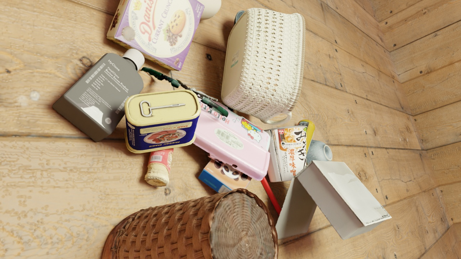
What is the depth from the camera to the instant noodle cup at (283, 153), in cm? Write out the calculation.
Edge pixels: (285, 126), (285, 181)
Actual size across the view ≈ 13.1 cm
Size in pixels = 181 − 126 = 55 px
Focal length ≈ 330 px
Distance from the camera = focal length × actual size ÷ size in pixels = 330 × 13.1 ÷ 55 = 78.6 cm
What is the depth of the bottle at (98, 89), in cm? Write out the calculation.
Edge pixels: (73, 124), (143, 54)
Actual size across the view ≈ 16.0 cm
Size in pixels = √((143 − 73)² + (124 − 54)²) = 99 px
Distance from the camera = focal length × actual size ÷ size in pixels = 330 × 16.0 ÷ 99 = 53.3 cm
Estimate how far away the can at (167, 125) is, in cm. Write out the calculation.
Edge pixels: (124, 110), (201, 110)
Actual size across the view ≈ 12.0 cm
Size in pixels = 201 − 124 = 77 px
Distance from the camera = focal length × actual size ÷ size in pixels = 330 × 12.0 ÷ 77 = 51.4 cm
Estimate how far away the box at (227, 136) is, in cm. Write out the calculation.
Edge pixels: (197, 121), (269, 156)
Actual size across the view ≈ 16.3 cm
Size in pixels = √((269 − 197)² + (156 − 121)²) = 80 px
Distance from the camera = focal length × actual size ÷ size in pixels = 330 × 16.3 ÷ 80 = 67.2 cm
